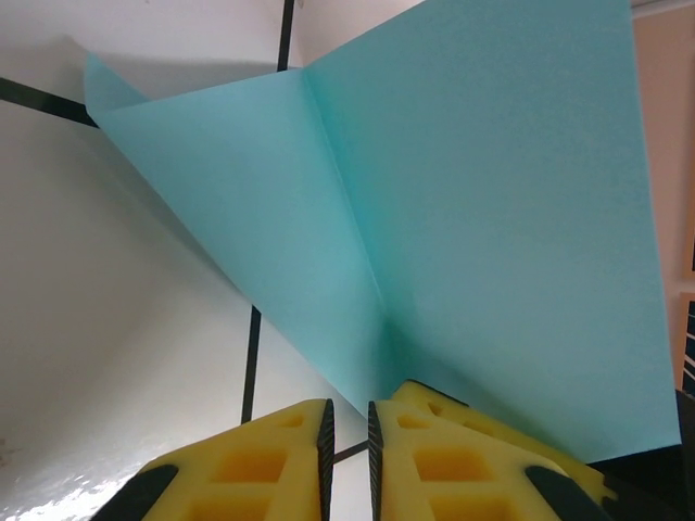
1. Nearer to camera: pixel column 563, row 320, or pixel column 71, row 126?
Pixel column 71, row 126
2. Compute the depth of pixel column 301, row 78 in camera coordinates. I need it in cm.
13.7 centimeters
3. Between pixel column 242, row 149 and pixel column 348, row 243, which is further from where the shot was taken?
Pixel column 348, row 243
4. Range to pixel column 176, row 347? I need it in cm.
10.9 centimeters
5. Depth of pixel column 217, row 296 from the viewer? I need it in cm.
11.7 centimeters
